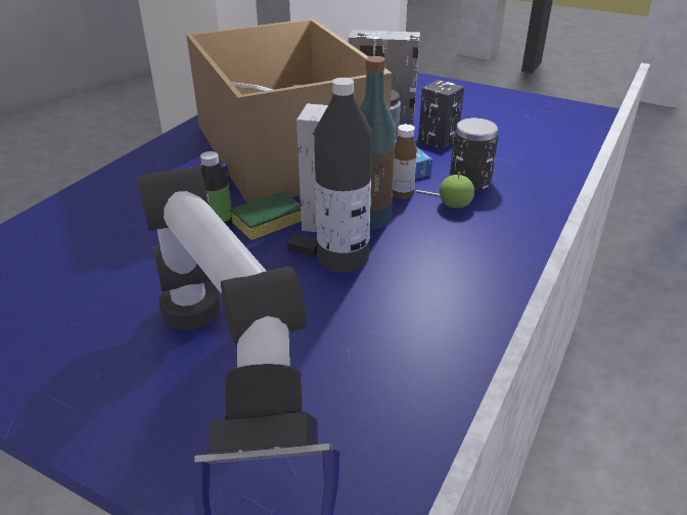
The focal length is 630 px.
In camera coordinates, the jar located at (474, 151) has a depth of 4.0 feet.
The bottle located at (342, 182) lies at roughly 3.1 feet from the camera.
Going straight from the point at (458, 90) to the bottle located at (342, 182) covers 1.8 feet.
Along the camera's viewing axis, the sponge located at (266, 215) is 3.8 feet out.
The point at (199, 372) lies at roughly 2.9 feet from the camera.
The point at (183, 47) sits 9.0 feet from the camera.
